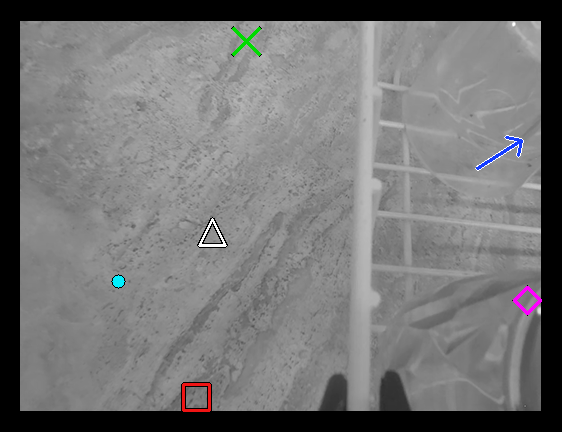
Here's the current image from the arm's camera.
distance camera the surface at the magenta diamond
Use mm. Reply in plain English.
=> I'd say 89 millimetres.
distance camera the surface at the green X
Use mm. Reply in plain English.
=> Its depth is about 241 millimetres.
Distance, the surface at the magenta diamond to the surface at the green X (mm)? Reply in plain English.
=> Looks like 212 millimetres.
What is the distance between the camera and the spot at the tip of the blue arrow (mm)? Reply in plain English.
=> I'd say 152 millimetres.
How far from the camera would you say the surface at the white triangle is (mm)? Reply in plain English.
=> About 207 millimetres from the camera.
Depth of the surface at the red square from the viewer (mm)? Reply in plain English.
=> It's about 187 millimetres away.
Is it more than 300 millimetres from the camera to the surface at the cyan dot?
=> No
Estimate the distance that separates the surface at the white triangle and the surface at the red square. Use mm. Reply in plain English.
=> It comes to 68 millimetres.
